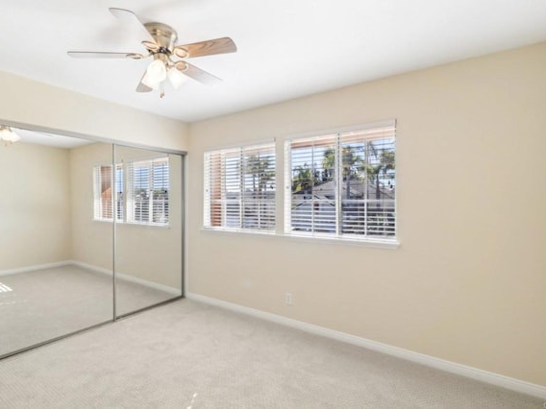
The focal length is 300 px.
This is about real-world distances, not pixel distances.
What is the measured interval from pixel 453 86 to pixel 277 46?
1485 mm

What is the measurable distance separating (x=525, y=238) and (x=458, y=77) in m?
1.35

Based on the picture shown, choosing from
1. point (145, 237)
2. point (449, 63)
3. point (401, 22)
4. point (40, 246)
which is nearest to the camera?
point (401, 22)

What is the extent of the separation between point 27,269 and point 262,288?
2442mm

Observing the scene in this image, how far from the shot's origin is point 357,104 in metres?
2.93

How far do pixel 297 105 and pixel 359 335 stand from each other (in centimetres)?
249

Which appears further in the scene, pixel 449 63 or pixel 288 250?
pixel 288 250

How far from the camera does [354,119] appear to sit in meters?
2.94

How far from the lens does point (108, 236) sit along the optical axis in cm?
345

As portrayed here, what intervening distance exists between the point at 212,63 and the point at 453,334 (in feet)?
9.82

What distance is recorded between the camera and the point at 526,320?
2220 millimetres

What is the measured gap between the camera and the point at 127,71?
2575 millimetres

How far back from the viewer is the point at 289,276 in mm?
3358

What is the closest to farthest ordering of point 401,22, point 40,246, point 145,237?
point 401,22 → point 40,246 → point 145,237

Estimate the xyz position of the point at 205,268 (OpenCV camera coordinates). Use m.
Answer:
(-0.95, 0.89, 4.12)

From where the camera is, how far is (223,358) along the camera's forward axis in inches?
104

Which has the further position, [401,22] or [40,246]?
[40,246]

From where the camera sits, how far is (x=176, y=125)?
4.15 metres

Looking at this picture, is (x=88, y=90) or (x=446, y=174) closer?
(x=446, y=174)

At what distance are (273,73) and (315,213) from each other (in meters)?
1.46

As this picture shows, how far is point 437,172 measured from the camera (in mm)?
2544

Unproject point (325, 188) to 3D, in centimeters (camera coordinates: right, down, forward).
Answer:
(55, -17, 312)

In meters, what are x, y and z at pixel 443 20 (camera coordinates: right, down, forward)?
(1.08, -1.17, 1.91)
